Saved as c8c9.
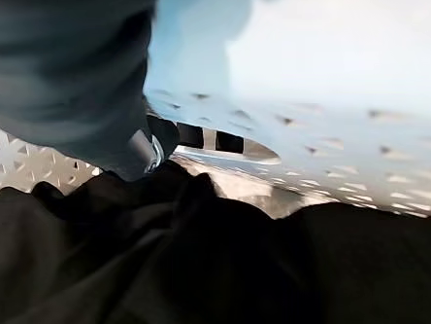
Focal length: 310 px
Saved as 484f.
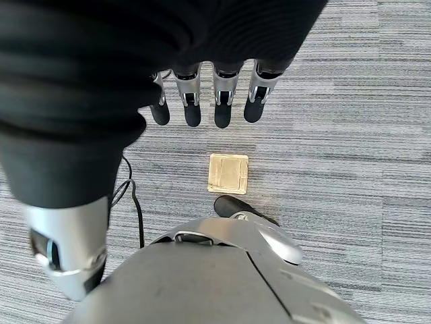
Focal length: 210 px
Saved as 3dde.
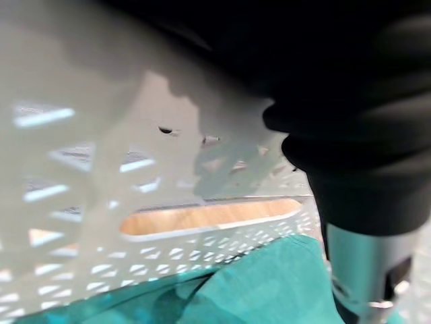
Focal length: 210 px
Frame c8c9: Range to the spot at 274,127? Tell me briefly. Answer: Depth: 6.9 centimetres.
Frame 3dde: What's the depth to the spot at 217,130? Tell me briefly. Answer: Maybe 7.3 centimetres.
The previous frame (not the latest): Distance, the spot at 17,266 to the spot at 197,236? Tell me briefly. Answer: It's about 76.7 centimetres.
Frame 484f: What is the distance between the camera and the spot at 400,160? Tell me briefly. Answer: Estimated at 49.5 centimetres.
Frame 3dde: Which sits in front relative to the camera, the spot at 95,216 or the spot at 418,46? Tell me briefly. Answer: The spot at 418,46 is closer to the camera.
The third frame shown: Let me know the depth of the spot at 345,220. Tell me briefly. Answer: 6.4 centimetres, roughly.
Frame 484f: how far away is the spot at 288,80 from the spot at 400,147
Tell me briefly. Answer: roughly 30.5 centimetres
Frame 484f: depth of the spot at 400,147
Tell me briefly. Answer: It's 49.6 centimetres away.
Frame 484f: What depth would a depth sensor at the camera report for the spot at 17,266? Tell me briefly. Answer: That's 61.8 centimetres.
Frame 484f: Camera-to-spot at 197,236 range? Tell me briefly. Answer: Depth: 13.2 centimetres.
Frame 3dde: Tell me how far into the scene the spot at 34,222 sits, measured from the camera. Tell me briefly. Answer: Estimated at 6.5 centimetres.
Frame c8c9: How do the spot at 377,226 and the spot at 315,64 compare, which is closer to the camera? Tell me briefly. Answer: The spot at 315,64, I think.
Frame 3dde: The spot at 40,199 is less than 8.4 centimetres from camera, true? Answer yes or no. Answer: yes
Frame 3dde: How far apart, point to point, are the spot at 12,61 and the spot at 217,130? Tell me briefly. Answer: approx 5.1 centimetres
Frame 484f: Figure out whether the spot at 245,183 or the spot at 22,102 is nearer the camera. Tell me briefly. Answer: The spot at 22,102 is in front.
